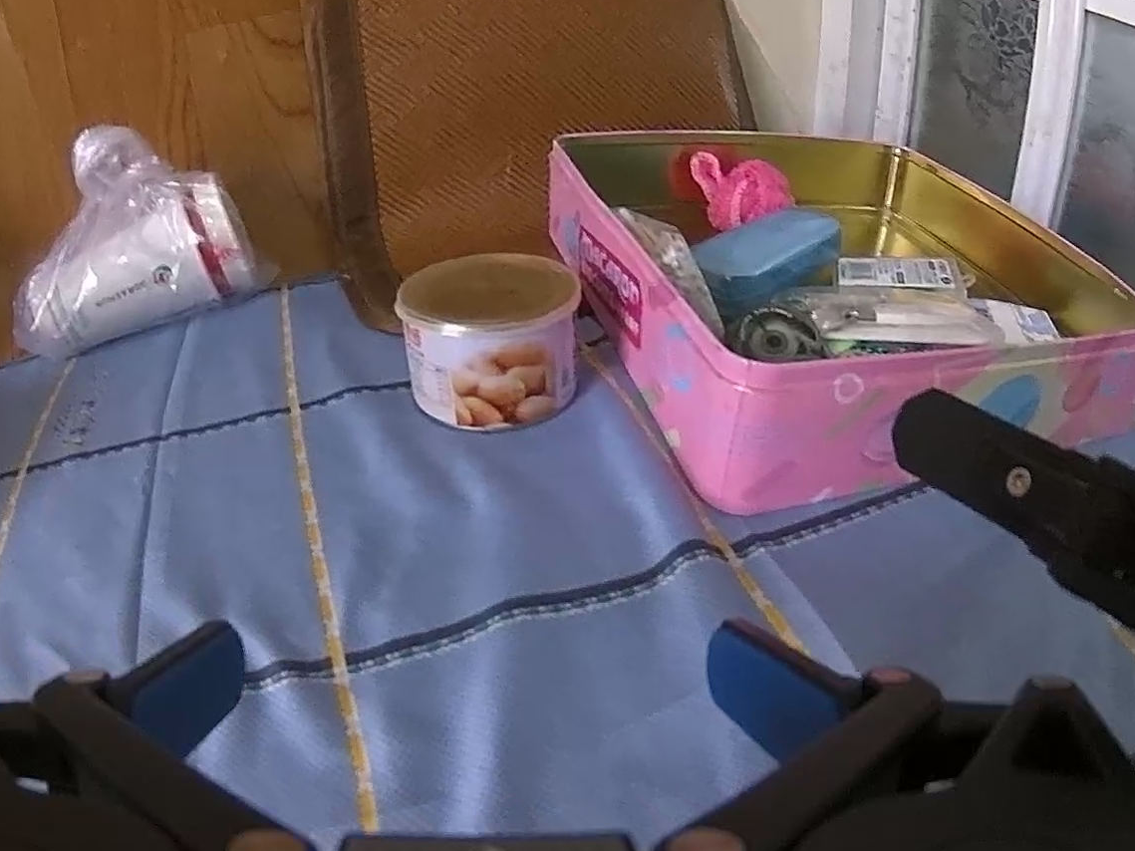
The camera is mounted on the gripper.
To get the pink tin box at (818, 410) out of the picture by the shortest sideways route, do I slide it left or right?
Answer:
right
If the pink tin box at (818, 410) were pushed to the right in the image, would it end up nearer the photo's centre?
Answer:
no
